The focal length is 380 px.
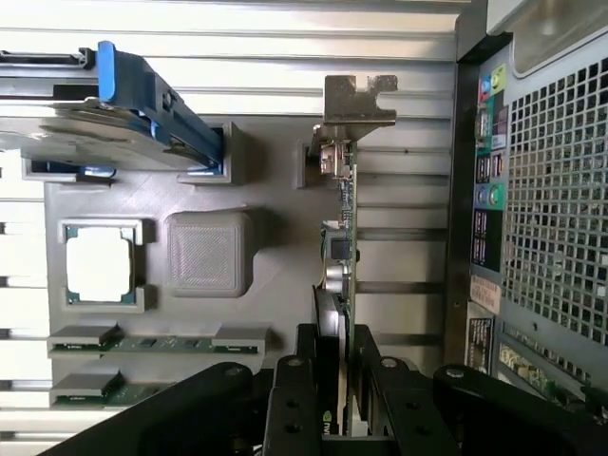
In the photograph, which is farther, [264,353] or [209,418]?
[264,353]

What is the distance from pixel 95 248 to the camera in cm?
25.3

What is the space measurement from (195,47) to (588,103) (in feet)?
0.773

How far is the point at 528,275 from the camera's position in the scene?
7.54 inches

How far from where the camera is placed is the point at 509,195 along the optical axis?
21.1 cm

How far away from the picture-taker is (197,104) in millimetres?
265

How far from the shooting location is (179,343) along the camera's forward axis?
0.852ft

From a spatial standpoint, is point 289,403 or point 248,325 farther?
point 248,325

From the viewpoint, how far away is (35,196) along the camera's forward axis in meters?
0.267

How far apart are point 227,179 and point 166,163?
0.038m

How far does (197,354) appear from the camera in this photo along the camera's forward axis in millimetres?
251

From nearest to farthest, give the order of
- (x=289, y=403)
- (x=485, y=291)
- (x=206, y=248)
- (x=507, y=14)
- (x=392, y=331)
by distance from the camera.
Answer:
(x=289, y=403) → (x=206, y=248) → (x=507, y=14) → (x=485, y=291) → (x=392, y=331)

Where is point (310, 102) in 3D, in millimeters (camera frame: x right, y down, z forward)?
(5, -93, 266)

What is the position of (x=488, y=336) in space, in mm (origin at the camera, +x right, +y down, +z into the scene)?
(130, 73, 261)

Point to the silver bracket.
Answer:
(356, 104)

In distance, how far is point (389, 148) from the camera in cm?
26.9

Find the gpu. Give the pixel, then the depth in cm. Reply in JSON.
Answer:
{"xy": [341, 247], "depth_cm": 15.3}

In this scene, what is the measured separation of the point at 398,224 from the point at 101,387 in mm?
237

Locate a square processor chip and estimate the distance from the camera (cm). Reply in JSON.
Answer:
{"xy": [99, 264], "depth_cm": 25.3}

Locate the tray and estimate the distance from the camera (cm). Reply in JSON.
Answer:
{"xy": [208, 253], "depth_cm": 12.4}

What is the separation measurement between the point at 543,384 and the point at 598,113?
0.131 meters
